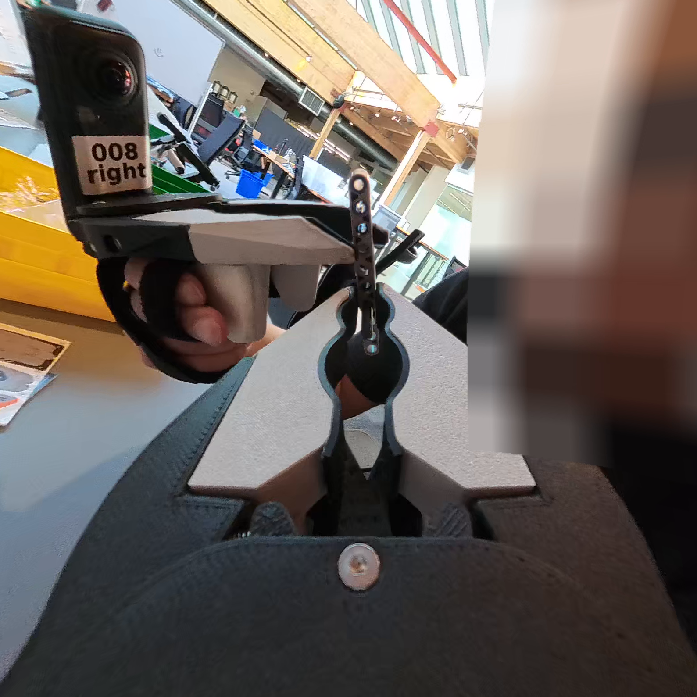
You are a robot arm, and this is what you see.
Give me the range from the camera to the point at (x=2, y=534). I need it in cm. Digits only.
25.1

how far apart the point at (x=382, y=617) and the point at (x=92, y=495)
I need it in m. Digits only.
0.328

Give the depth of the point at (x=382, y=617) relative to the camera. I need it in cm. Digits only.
4.8

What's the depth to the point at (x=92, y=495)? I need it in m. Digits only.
0.296

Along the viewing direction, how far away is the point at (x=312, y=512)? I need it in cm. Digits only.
36.6

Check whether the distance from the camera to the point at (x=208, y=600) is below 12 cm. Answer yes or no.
Yes

